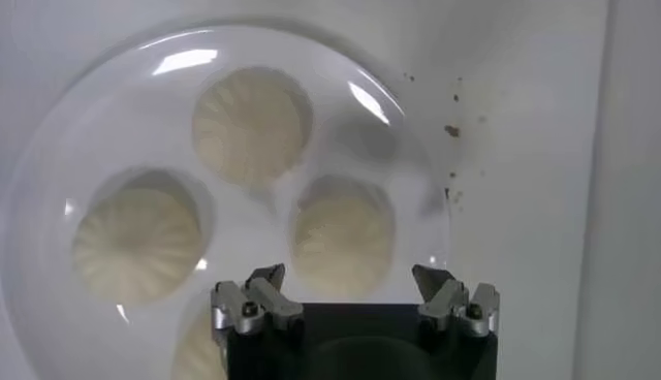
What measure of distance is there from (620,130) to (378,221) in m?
0.255

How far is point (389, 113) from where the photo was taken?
0.903 ft

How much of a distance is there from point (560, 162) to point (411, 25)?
18.6 centimetres

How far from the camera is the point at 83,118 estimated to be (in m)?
0.229

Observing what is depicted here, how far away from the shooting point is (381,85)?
10.65 inches

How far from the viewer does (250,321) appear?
0.462ft

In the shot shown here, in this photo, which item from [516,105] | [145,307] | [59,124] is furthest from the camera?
[516,105]

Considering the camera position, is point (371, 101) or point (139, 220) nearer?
point (139, 220)

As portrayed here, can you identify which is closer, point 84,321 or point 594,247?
point 84,321

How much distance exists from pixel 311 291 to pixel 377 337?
141 millimetres

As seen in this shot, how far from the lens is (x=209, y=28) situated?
0.786 feet

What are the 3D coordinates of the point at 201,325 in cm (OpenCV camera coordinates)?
(-10.1, 10.1, 26.1)

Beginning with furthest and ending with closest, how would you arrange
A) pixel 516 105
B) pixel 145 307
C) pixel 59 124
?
pixel 516 105 > pixel 145 307 > pixel 59 124

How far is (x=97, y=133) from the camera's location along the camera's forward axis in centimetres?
23.5

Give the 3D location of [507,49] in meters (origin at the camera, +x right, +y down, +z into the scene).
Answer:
(0.155, -0.130, 0.304)

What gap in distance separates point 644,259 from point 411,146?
26.8 cm

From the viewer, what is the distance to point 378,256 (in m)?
0.286

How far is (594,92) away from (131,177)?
40.8cm

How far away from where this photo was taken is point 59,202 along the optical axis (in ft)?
0.769

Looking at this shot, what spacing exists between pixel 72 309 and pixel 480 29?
392 mm

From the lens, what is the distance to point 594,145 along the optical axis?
1.055 ft

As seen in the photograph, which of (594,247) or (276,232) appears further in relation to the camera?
(594,247)

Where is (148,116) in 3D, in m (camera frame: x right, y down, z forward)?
(-0.134, -0.056, 0.245)
